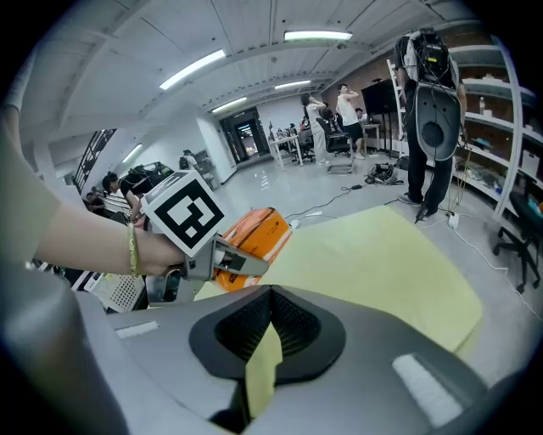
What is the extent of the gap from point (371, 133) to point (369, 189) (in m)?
2.85

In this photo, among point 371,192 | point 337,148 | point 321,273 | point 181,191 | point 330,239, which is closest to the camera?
point 181,191

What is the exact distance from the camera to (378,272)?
0.24 metres

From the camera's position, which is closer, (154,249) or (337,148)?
(154,249)

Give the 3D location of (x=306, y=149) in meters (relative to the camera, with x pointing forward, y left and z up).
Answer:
(3.196, -0.953, 1.997)

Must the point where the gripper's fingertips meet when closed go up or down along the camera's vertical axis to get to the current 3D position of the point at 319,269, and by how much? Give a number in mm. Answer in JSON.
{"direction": "down", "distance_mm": 72}

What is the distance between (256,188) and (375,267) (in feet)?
8.02

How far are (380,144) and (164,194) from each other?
4.24 m

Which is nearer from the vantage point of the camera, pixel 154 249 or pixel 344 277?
pixel 154 249

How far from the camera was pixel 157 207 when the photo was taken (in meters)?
0.09

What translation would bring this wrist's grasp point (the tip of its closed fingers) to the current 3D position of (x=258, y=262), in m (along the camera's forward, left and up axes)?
(0.076, 0.013, -0.006)

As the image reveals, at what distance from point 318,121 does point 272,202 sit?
5.248 ft

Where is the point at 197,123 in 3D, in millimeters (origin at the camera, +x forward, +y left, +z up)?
(2954, 2231, 2924)

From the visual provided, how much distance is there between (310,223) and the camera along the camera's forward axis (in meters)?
1.15

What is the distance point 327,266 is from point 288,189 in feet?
5.79

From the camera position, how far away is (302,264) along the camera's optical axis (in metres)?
0.34

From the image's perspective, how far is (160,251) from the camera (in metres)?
0.12

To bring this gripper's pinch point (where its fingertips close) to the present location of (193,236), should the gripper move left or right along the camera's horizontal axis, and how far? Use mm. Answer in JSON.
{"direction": "left", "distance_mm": 72}

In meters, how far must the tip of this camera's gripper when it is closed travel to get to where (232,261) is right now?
0.07

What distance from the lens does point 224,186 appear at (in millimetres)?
3676

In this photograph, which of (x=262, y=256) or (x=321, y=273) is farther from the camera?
(x=321, y=273)

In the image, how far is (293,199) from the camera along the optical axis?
5.377 feet

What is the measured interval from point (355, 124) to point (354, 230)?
3.10 metres

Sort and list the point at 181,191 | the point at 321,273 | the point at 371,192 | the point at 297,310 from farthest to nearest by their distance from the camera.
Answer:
the point at 371,192
the point at 321,273
the point at 181,191
the point at 297,310

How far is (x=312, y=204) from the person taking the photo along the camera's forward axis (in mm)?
1403

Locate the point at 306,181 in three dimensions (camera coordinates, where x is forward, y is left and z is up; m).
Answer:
(2.043, -0.576, 0.669)

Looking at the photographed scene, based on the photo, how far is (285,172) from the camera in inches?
114.16
